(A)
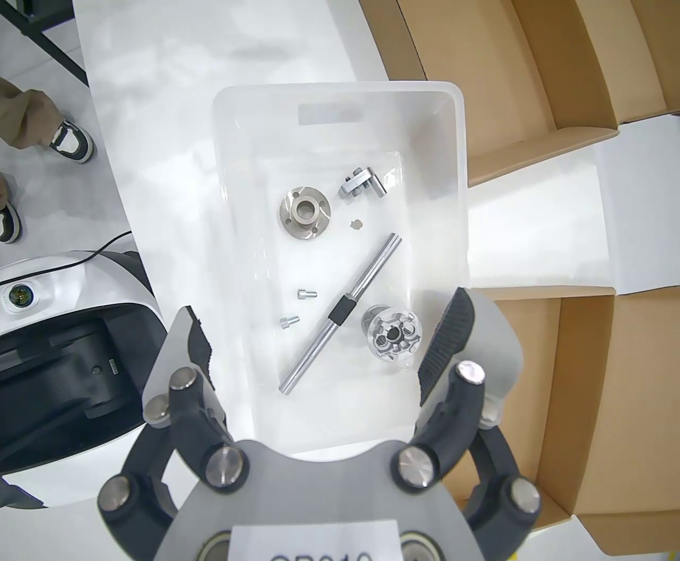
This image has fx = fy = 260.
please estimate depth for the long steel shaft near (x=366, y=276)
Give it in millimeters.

That's 305 millimeters.

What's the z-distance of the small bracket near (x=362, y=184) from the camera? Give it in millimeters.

293 millimeters, roughly.

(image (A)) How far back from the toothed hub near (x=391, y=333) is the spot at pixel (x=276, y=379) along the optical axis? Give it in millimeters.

Roughly 42 millimeters.

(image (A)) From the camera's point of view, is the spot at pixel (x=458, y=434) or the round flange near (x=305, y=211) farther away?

I'd go with the round flange near (x=305, y=211).

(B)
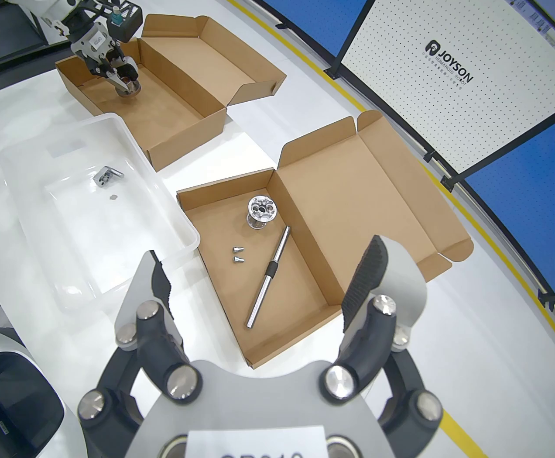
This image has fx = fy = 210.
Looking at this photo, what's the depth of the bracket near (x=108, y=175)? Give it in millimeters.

388 millimeters.

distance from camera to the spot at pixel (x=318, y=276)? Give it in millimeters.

The depth is 439 millimeters.

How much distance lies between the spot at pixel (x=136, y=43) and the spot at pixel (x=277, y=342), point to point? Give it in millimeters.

About 772 millimeters.

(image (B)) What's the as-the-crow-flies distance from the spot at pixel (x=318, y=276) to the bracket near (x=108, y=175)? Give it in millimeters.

Roughly 467 millimeters.

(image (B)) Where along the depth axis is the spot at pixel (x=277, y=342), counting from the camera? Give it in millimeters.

That's 362 millimeters.

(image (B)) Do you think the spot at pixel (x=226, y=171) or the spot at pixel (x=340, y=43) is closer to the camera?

Should be the spot at pixel (x=226, y=171).

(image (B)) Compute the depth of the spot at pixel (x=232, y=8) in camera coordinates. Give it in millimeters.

That's 1787 millimeters.

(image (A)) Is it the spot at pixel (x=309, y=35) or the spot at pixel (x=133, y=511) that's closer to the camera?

The spot at pixel (x=133, y=511) is closer.

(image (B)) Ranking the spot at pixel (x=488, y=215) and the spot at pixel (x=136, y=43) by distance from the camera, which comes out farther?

I'd go with the spot at pixel (x=488, y=215).

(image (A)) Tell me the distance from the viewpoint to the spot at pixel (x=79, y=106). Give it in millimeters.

It's about 858 millimeters away.

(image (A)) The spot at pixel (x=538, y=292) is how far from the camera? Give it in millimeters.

About 283 millimeters.

